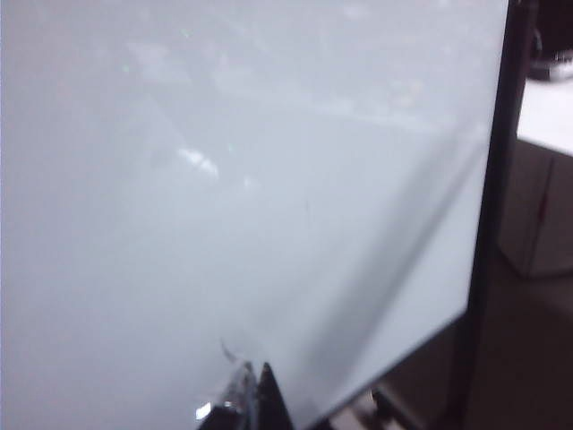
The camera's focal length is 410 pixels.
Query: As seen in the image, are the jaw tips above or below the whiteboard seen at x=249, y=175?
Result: In the image, the jaw tips are below the whiteboard seen at x=249, y=175.
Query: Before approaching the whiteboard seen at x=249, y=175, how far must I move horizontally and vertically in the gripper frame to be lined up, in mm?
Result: The in-plane displacement from the gripper axis to the whiteboard seen at x=249, y=175 amounts to 31 mm to the left and 57 mm down.
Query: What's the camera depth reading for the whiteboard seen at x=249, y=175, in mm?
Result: 344 mm from the camera.
